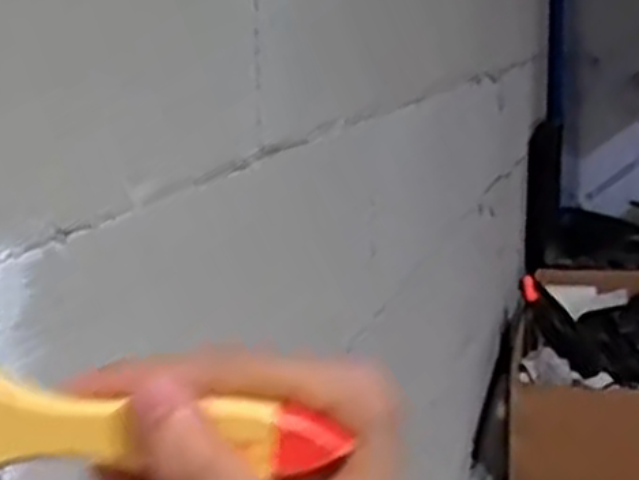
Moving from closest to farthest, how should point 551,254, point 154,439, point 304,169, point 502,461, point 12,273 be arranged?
point 154,439 < point 12,273 < point 304,169 < point 502,461 < point 551,254

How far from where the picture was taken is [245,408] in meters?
0.298

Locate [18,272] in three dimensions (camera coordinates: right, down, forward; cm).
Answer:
(-12.1, 1.3, 43.1)

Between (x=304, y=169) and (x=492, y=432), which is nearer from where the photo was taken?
(x=304, y=169)

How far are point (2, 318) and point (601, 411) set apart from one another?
1.152m

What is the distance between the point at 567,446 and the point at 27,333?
3.855 ft

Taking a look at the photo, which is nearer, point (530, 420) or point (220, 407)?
point (220, 407)

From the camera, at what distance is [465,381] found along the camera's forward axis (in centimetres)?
163.9

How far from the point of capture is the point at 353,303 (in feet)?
3.070

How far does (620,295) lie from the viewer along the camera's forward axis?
1902mm

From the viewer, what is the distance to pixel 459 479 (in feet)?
5.254

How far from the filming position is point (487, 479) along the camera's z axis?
163.2cm

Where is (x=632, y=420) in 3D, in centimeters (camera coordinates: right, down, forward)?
(43.1, 24.9, 141.4)

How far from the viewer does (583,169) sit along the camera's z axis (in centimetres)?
267.2

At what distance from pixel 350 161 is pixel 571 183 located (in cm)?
189.4

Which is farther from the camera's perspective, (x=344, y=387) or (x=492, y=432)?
(x=492, y=432)

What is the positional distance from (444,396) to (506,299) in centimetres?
40.6

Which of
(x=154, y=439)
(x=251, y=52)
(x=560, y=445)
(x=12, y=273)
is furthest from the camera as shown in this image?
(x=560, y=445)

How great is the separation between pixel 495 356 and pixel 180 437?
1551 mm

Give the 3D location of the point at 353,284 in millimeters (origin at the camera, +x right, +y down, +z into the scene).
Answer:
(31, 40, 937)

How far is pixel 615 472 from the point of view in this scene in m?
1.476

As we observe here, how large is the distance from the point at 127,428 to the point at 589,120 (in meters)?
2.446

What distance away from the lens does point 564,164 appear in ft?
8.642
